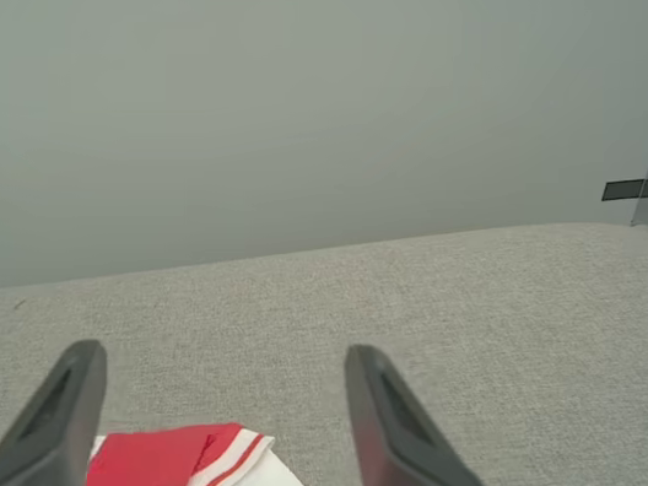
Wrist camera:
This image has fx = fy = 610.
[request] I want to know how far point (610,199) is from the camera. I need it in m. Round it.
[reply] It's about 0.67 meters away.
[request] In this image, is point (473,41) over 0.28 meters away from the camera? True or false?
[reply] true
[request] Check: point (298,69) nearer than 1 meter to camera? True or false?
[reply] true
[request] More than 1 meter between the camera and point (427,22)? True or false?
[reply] false
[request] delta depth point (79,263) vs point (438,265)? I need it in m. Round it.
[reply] The gap is 0.22 meters.
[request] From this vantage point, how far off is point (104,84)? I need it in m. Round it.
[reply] Around 0.54 meters.
